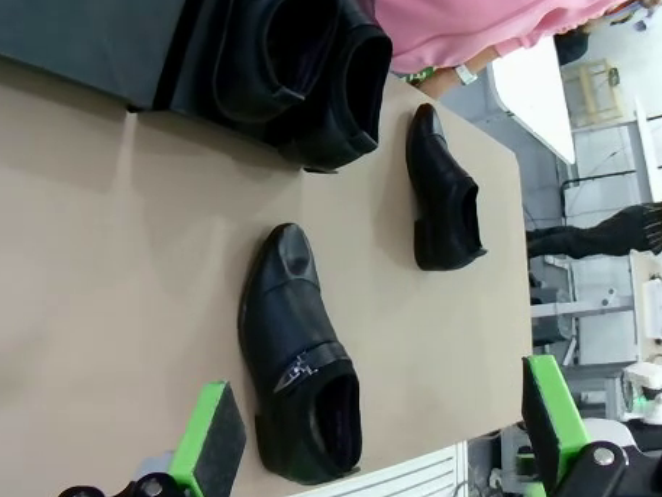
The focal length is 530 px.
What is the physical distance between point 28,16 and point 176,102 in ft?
0.505

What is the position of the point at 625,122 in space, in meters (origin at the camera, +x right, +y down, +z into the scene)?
(2.564, -1.103, 4.030)

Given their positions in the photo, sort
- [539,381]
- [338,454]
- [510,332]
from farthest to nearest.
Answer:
1. [510,332]
2. [338,454]
3. [539,381]

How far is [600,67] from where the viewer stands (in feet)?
13.817

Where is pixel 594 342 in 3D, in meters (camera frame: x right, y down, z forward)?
(1.958, 0.720, 3.561)

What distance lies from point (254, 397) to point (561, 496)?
19.04 inches

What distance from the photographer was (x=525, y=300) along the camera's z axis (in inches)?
42.41

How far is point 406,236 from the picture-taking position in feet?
2.549

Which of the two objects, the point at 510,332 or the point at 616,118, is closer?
the point at 510,332

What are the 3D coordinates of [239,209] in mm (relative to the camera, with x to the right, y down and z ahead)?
(-98, -41, 556)

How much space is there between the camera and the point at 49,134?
16.03 inches

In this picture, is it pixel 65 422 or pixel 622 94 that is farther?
pixel 622 94

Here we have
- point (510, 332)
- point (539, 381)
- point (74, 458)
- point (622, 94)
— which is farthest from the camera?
point (622, 94)

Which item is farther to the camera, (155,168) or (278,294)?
(278,294)

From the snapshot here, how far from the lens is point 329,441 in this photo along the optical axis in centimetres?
51.2

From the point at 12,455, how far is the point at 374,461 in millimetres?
456

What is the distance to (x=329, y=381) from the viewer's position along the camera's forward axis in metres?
0.500

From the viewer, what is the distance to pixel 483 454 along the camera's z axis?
2.625 m

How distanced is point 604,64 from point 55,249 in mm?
4948

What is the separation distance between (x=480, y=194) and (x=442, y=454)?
530 mm

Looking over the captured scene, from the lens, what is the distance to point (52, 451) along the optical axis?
0.373 meters

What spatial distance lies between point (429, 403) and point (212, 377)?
1.275 ft

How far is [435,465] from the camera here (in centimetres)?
98.4
